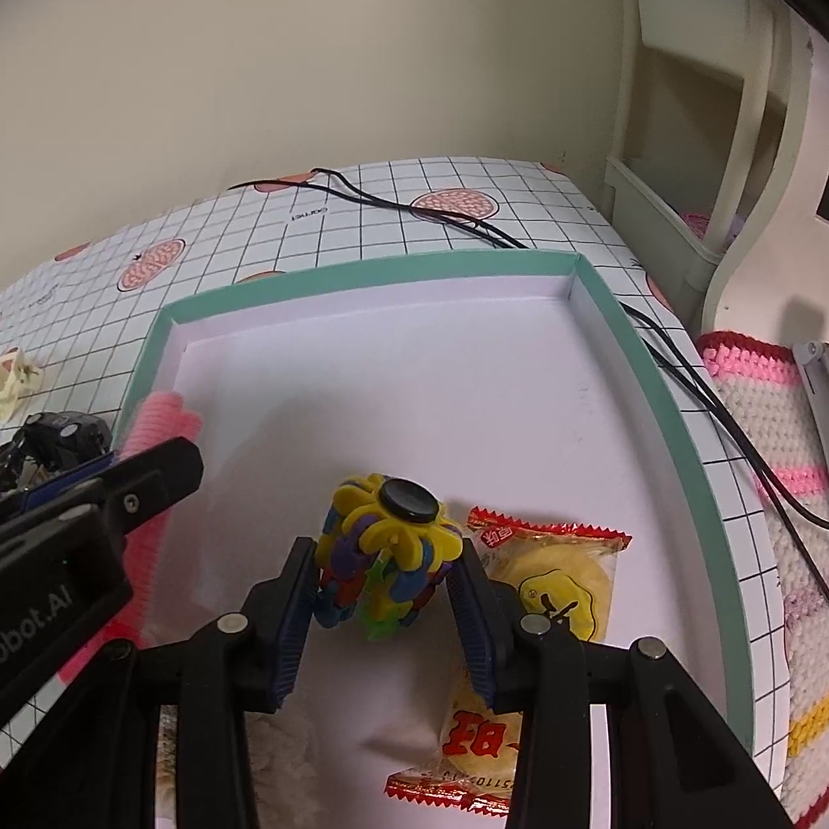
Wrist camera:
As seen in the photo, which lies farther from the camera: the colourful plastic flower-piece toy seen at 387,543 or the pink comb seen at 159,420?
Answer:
The pink comb sits farther back.
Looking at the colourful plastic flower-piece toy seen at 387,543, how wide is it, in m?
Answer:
0.035 m or so.
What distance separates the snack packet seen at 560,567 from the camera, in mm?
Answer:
I'd estimate 102 mm.
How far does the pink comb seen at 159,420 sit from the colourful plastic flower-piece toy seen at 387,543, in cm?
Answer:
They're about 8.5 cm apart.
